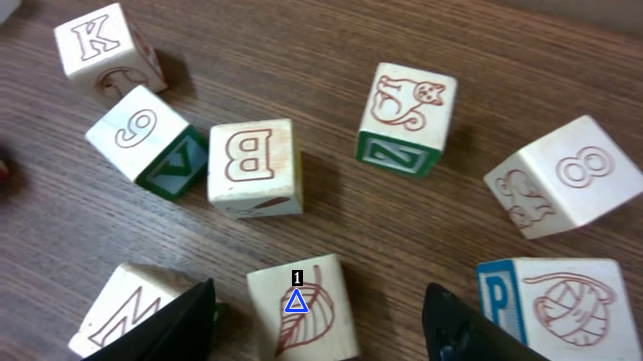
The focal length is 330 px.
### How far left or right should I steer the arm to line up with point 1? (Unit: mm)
It comes to 6 mm to the left.

